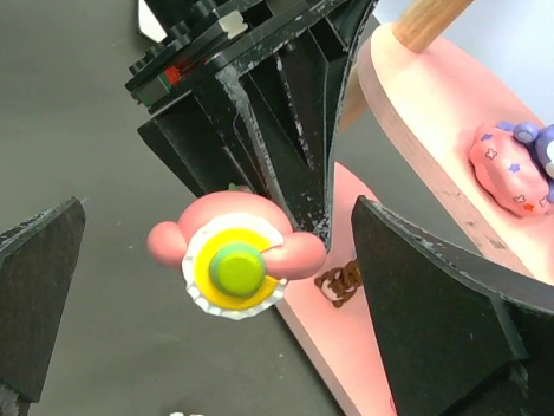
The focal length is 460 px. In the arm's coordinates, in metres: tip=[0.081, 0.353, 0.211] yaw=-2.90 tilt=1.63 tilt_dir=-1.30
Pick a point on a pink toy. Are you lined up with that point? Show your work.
Pink toy: at (508, 173)
Going straight down, the gripper lands at: (217, 209)
Gap right in the picture: about 0.155 m
Gap up in the picture: about 0.063 m
Picture right, in the arm's axes = (cos(yaw), sin(yaw)) = (cos(-2.90), sin(-2.90)) = (-0.971, -0.239)
Picture up, in the arm's axes = (-sin(yaw), cos(yaw)) = (0.239, -0.971)
Move = gap right * picture right + gap up * picture up = 0.155 * (-0.971, -0.239) + 0.063 * (0.239, -0.971) = (-0.135, -0.098) m
Target = tip + move = (0.081, 0.353) + (-0.135, -0.098) = (-0.054, 0.255) m
Distance to move = sqrt((-0.135)^2 + (-0.098)^2) = 0.167 m
Lined up (within 0.02 m)? 0.167 >= 0.02, so no
